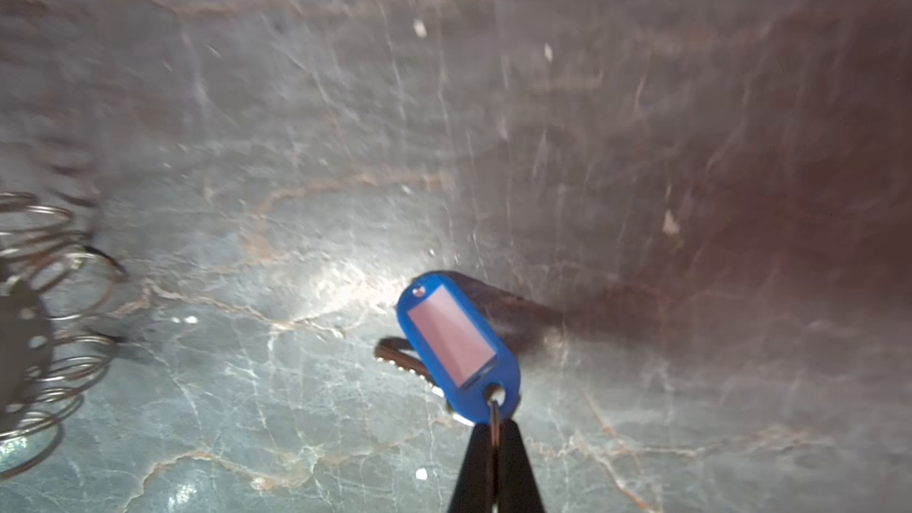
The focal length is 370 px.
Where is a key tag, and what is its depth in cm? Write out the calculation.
Pixel: (468, 359)
Endpoints: (431, 373), (490, 326)
Size in the image = sqrt((490 - 431)**2 + (373 - 326)**2) = 75 px
Real size ~ 2.2 cm
Distance from the camera = focal length * real size / size in the image = 370 * 2.2 / 75 = 10.9 cm
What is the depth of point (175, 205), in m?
0.126
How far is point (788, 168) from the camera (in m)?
0.111
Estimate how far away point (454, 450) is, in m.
0.140
